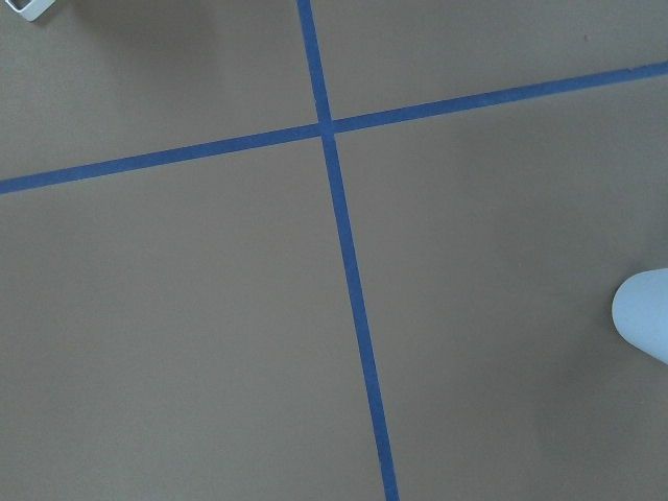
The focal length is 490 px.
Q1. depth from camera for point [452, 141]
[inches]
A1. Looks like 14.3 inches.

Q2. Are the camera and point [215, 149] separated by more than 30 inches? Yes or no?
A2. No

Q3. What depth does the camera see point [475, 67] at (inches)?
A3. About 14.3 inches from the camera.

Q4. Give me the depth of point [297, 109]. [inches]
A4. That's 14.3 inches.

